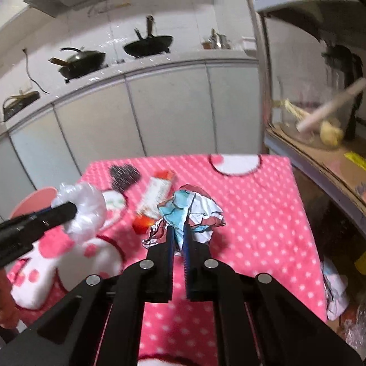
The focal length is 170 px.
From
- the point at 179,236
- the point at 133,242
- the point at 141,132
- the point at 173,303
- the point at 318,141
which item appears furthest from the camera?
the point at 141,132

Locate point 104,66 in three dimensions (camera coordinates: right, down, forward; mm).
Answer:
(-405, -617, 690)

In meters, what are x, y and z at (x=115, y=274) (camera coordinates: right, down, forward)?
(-0.092, 0.124, 0.200)

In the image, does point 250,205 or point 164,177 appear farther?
point 164,177

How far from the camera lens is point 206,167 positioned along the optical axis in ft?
1.189

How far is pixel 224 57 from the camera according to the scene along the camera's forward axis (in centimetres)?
68.2

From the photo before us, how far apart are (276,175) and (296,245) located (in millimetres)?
159

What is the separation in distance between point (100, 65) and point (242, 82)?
33.62 inches

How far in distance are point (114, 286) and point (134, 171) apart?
0.304m

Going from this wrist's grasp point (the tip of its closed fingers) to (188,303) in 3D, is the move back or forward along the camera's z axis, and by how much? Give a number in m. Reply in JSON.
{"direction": "forward", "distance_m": 0.033}

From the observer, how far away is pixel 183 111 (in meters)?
0.817

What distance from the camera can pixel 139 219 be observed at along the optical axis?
25.0 cm

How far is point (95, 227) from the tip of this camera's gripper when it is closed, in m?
0.085

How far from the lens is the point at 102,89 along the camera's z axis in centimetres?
65.8

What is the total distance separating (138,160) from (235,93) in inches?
27.40

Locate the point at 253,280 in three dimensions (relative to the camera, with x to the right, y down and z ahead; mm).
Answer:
(35, 48, 72)

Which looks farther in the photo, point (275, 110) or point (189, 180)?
point (275, 110)

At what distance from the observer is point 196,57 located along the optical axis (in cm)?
66.2

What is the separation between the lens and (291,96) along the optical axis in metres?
0.346

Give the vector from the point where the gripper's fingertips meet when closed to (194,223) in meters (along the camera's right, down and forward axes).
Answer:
(0.011, -0.007, 0.004)

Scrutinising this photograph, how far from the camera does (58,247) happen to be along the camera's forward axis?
0.788ft

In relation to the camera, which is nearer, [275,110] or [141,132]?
[275,110]

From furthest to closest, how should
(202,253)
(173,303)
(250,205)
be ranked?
(250,205), (173,303), (202,253)

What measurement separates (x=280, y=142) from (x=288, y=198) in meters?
0.195

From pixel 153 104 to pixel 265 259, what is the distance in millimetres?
786

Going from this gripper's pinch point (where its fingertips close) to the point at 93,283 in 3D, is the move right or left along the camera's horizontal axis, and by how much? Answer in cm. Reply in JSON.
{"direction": "left", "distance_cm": 3.7}

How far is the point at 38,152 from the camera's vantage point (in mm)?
715
